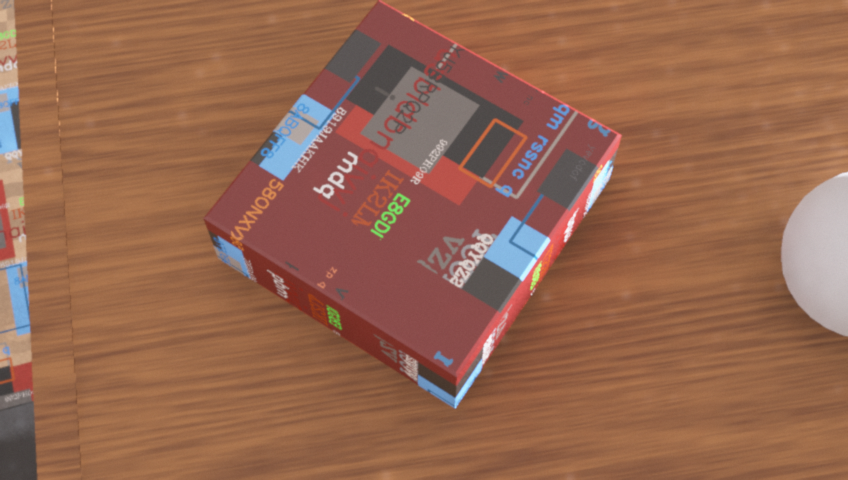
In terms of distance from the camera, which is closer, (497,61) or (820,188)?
(820,188)

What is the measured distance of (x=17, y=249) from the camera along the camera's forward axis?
1.838m

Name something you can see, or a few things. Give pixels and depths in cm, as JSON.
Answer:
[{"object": "box", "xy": [413, 199], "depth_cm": 32.8}]

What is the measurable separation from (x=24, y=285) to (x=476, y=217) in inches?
62.89

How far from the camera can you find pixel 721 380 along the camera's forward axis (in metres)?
0.337

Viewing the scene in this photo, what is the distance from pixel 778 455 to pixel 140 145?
19.2 cm

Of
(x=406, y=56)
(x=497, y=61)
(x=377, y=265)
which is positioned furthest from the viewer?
(x=497, y=61)

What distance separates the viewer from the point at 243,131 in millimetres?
368

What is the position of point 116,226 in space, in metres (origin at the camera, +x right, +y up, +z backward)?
(-0.084, 0.004, -0.356)

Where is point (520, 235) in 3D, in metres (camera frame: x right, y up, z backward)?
(0.024, 0.001, -0.324)

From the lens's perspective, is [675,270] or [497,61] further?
[497,61]

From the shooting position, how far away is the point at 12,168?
1891 mm

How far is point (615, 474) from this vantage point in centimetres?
32.7

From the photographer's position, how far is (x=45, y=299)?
1.137 ft

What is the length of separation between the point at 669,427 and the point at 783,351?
0.038 metres

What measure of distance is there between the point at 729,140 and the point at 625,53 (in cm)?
4.0

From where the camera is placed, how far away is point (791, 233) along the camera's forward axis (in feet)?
1.068

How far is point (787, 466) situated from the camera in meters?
0.328
